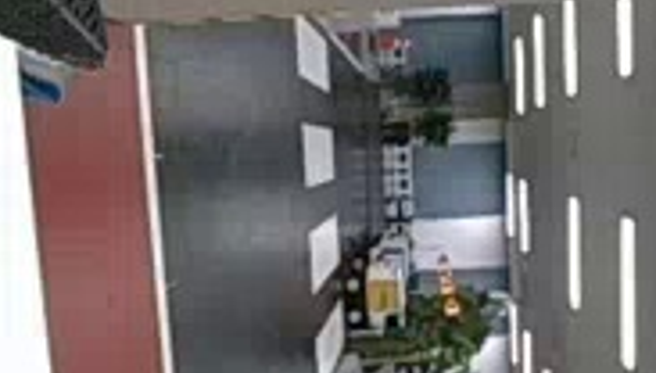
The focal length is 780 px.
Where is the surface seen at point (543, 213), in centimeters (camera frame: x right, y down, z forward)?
(248.4, 30.9, 875.8)

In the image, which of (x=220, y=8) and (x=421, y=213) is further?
(x=421, y=213)

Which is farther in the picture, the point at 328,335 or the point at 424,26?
the point at 424,26

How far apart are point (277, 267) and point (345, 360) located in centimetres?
313.7

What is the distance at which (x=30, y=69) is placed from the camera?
2.027 metres

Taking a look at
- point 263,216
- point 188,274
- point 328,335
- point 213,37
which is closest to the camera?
point 188,274

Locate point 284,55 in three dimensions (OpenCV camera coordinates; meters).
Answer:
(-0.314, -1.002, 6.172)

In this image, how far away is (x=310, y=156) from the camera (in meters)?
7.067

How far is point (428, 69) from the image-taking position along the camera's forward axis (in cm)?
958.4

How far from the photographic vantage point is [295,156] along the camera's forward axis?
20.936ft

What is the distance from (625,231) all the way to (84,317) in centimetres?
500.2

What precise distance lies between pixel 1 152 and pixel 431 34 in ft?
30.889

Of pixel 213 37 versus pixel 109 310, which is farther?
pixel 213 37

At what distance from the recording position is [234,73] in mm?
4586

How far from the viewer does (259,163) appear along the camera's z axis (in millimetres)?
5074

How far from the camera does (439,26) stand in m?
9.585

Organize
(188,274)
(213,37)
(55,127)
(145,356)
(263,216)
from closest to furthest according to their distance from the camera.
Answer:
1. (55,127)
2. (145,356)
3. (188,274)
4. (213,37)
5. (263,216)

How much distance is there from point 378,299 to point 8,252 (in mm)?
8480

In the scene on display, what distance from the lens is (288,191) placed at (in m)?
6.052

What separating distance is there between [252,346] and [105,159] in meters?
2.131

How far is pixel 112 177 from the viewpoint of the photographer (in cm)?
275.8

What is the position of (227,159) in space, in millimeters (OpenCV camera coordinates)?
(-527, -137, 4284)

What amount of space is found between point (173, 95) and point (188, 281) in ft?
2.668
